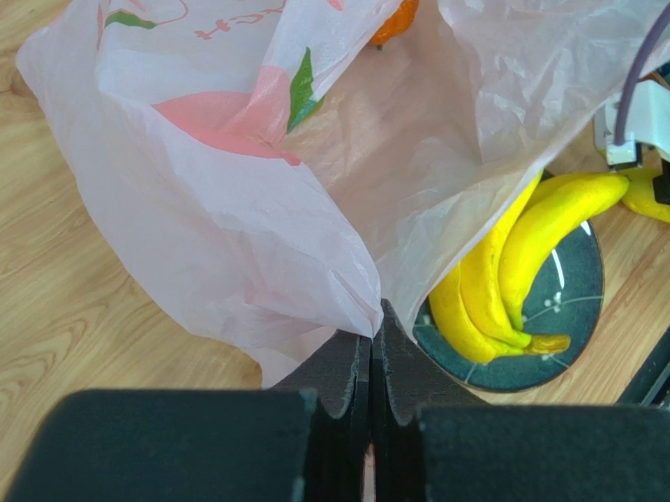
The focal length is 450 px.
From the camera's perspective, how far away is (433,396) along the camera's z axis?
0.252ft

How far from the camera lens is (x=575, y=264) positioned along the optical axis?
1.347 ft

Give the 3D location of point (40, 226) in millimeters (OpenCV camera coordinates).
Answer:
(-217, -18, 353)

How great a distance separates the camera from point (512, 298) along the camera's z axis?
33.9cm

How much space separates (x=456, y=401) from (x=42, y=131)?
39.4cm

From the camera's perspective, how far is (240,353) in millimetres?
363

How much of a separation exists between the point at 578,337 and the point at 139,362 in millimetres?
369

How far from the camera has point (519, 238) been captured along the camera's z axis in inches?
13.20

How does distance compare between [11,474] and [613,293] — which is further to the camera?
[613,293]

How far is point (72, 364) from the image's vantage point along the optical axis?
34.2 cm

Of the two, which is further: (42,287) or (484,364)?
(484,364)

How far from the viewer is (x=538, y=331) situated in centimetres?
39.8

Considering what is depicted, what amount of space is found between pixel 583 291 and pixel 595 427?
16.96 inches

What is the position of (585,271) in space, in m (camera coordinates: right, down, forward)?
(0.237, 0.019, 0.408)

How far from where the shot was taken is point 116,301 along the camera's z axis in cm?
35.4

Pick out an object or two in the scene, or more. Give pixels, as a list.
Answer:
- plastic bag (236,209)

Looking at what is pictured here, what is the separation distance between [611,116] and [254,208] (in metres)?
0.32

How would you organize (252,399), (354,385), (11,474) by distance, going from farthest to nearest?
1. (11,474)
2. (354,385)
3. (252,399)
